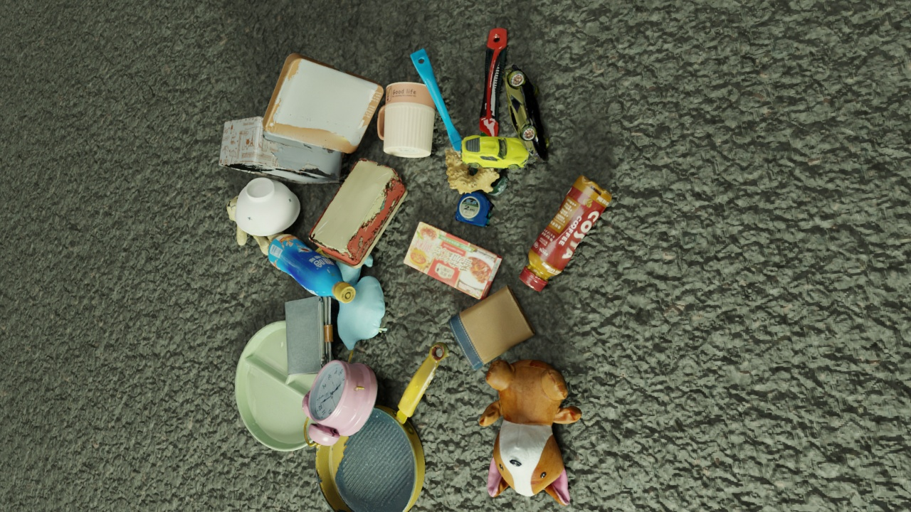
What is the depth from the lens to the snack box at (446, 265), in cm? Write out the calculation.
Edge pixels: (410, 242), (493, 279)
Real size across the view: about 14.5 cm
Apparent size = sqrt((493 - 410)^2 + (279 - 242)^2) = 91 px
Focal length: about 650 px
Depth = focal length * real size / apparent size = 650 * 14.5 / 91 = 103.6 cm
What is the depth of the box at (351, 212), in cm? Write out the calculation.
Edge pixels: (390, 167), (330, 256)
Real size across the view: about 17.7 cm
Apparent size = sqrt((390 - 330)^2 + (256 - 167)^2) = 107 px
Depth = focal length * real size / apparent size = 650 * 17.7 / 107 = 107.5 cm
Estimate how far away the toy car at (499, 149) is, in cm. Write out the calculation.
Edge pixels: (460, 150), (530, 155)
Real size across the view: about 10.3 cm
Apparent size = sqrt((530 - 460)^2 + (155 - 150)^2) = 70 px
Depth = focal length * real size / apparent size = 650 * 10.3 / 70 = 95.6 cm
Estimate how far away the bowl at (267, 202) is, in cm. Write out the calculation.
Edge pixels: (235, 206), (300, 206)
Real size across the view: about 11.7 cm
Apparent size = 300 - 235 = 65 px
Depth = focal length * real size / apparent size = 650 * 11.7 / 65 = 117.0 cm
